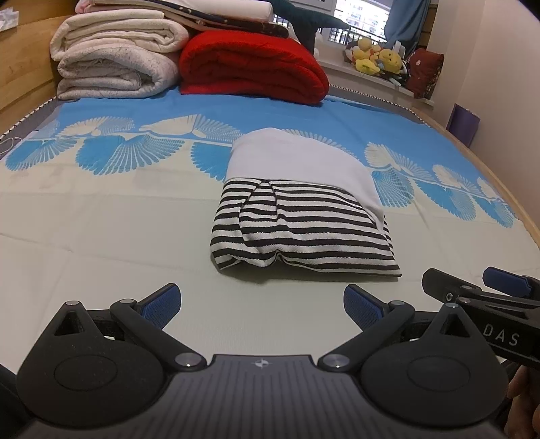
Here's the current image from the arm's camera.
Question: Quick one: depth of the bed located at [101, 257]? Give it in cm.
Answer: 29.5cm

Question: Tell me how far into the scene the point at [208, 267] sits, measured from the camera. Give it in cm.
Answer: 31.8cm

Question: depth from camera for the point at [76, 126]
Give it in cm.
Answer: 55.3cm

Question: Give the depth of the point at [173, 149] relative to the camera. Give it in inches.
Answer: 20.2in

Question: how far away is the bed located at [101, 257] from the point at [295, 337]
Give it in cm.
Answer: 27.8cm

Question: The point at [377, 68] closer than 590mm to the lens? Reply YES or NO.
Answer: NO

